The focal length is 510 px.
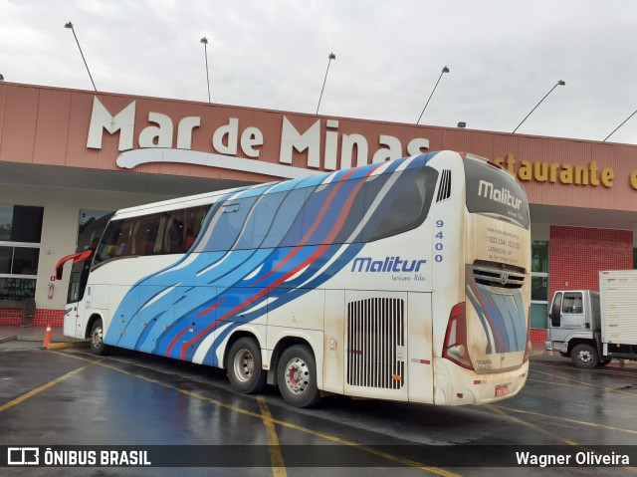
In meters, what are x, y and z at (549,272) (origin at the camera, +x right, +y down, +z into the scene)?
(10.00, 1.46, 21.91)

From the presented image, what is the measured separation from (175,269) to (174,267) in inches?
2.4

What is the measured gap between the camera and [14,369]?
1063 centimetres

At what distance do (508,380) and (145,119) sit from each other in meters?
14.0

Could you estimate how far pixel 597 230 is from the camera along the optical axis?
72.8 ft

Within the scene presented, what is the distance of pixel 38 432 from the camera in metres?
6.16

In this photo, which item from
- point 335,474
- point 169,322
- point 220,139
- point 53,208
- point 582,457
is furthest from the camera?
point 53,208

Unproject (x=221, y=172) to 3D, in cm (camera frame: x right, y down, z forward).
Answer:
(-322, -218, 1683)

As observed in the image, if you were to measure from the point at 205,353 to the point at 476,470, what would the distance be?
5985 millimetres

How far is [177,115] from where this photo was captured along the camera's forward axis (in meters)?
16.8

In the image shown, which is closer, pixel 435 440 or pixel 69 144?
pixel 435 440

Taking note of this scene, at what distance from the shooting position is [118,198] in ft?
67.0

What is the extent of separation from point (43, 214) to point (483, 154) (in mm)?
17061

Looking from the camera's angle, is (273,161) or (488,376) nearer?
(488,376)

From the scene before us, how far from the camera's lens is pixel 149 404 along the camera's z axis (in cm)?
796

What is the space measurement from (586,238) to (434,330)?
61.2 ft

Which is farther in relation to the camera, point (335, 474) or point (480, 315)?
point (480, 315)

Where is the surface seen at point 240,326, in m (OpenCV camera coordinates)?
(-1.43, 1.61, 9.30)

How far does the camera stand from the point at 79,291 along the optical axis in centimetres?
1452

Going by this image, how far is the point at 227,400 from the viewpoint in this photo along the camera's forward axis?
337 inches

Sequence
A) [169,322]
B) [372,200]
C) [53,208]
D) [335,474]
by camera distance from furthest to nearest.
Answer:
[53,208], [169,322], [372,200], [335,474]

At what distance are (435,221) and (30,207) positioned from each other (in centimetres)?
1864

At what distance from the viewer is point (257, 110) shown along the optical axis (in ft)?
56.5
